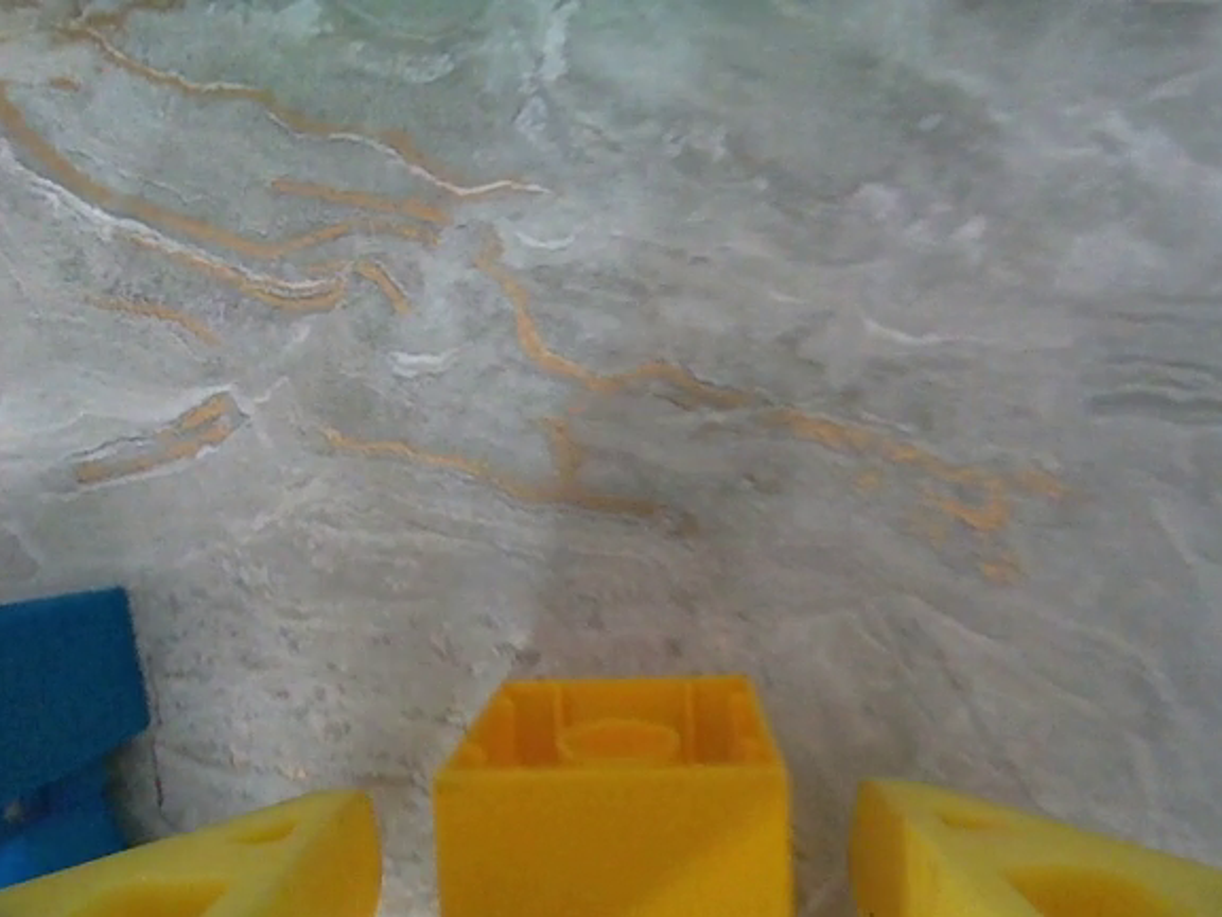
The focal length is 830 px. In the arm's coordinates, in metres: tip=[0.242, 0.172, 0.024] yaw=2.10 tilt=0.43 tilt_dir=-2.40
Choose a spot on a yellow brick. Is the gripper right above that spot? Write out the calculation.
Yellow brick: pixel (614, 850)
Going straight down, the gripper lands at: (614, 824)
Error right in the image ≈ 0.002 m
Error up in the image ≈ 0.008 m (measured parallel to the ground, though from here the point appears below the landing spot)
Image right, in the arm's axes = (cos(yaw), sin(yaw)) = (cos(2.10), sin(2.10)) = (-0.505, 0.863)
Image up, in the arm's axes = (-sin(yaw), cos(yaw)) = (-0.863, -0.505)
Move = error right * image right + error up * image up = 0.002 * (-0.505, 0.863) + 0.008 * (-0.863, -0.505) = (-0.008, -0.002) m
New position = tip + move = (0.242, 0.172) + (-0.008, -0.002) = (0.234, 0.170) m
Length of the move = sqrt((-0.008)^2 + (-0.002)^2) = 0.008 m
Lined up (within 0.02 m)? 0.008 < 0.02, so yes
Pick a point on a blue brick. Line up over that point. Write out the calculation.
Blue brick: pixel (20, 710)
Going straight down, the gripper lands at: (614, 824)
Error right in the image ≈ -0.063 m
Error up in the image ≈ 0.016 m
Image right, in the arm's axes = (cos(yaw), sin(yaw)) = (cos(2.10), sin(2.10)) = (-0.505, 0.863)
Image up, in the arm's axes = (-sin(yaw), cos(yaw)) = (-0.863, -0.505)
Move = error right * image right + error up * image up = -0.063 * (-0.505, 0.863) + 0.016 * (-0.863, -0.505) = (0.018, -0.062) m
New position = tip + move = (0.242, 0.172) + (0.018, -0.062) = (0.260, 0.110) m
Length of the move = sqrt(0.018^2 + (-0.062)^2) = 0.065 m
Lined up before the move (within 0.02 m)? 0.065 >= 0.02, so no
